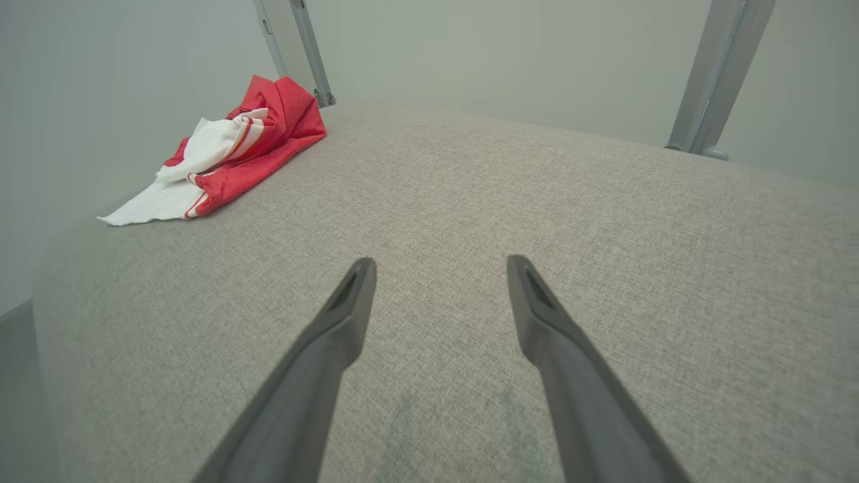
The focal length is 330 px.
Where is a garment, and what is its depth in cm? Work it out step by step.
Location: (237, 148)
Endpoints: (120, 225), (308, 92)
Apparent size = √((308 - 120)² + (225 - 92)²) = 230 px
True size ≈ 24.4 cm
Distance from the camera = focal length × true size / apparent size = 330 × 24.4 / 230 = 35.0 cm
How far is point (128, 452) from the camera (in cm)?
16.4
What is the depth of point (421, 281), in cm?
20.0
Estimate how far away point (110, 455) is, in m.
0.165
